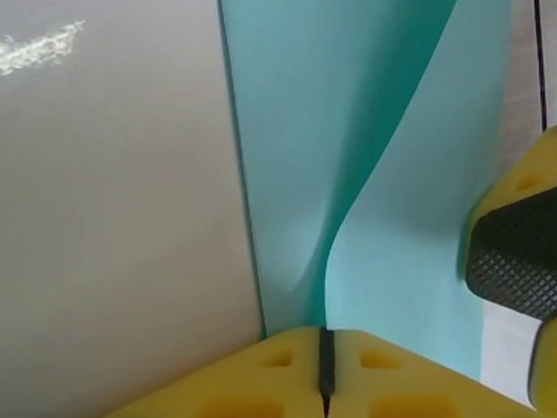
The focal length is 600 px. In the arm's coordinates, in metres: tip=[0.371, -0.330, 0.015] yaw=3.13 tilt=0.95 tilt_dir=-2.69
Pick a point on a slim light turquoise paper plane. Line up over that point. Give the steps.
Slim light turquoise paper plane: at (367, 62)
Where the gripper would land: (327, 359)
Error right in the picture: about 0.015 m
Error up in the picture: about 0.047 m
Picture right, in the arm's axes = (cos(yaw), sin(yaw)) = (cos(3.13), sin(3.13)) = (-1.000, 0.012)
Picture up, in the arm's axes = (-sin(yaw), cos(yaw)) = (-0.012, -1.000)
Move = error right * picture right + error up * picture up = 0.015 * (-1.000, 0.012) + 0.047 * (-0.012, -1.000) = (-0.016, -0.047) m
Goal = tip + move = (0.371, -0.330) + (-0.016, -0.047) = (0.355, -0.377) m
Length of the move = sqrt((-0.016)^2 + (-0.047)^2) = 0.050 m
Already lined up (within 0.02 m)? 0.050 >= 0.02, so no
